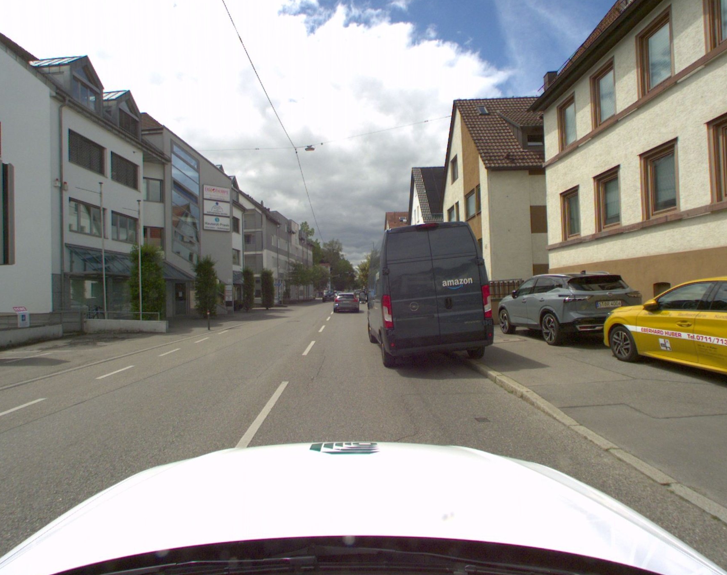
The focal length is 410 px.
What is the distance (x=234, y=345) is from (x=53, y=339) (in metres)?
7.90

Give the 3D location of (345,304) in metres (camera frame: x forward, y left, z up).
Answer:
(29.24, 1.41, -1.22)

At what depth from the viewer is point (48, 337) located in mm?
14606

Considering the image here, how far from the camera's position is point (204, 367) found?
29.0ft

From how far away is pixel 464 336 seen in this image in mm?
7638

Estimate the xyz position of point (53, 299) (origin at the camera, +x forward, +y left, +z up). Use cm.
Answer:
(1724, 1368, -53)

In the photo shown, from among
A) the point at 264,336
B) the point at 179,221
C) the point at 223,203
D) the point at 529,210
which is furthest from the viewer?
the point at 223,203

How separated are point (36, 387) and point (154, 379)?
2169 mm

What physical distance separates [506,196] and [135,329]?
1814 cm

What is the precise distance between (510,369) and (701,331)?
2.58 m

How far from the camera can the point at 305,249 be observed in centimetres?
7635

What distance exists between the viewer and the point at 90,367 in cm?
928

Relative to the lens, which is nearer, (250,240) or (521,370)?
(521,370)

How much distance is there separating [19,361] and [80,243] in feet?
35.2

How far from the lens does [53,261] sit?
17.3 metres

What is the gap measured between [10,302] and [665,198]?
23.7 metres

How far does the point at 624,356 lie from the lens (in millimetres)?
7396

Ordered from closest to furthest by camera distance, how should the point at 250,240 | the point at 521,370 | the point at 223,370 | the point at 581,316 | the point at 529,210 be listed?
the point at 521,370 < the point at 223,370 < the point at 581,316 < the point at 529,210 < the point at 250,240

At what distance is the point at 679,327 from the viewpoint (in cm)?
616

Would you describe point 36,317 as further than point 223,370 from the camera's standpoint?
Yes

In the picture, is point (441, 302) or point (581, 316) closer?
point (441, 302)

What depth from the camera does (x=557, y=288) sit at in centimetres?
946

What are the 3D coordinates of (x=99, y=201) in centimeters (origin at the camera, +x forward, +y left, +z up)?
(2032, 1367, 435)
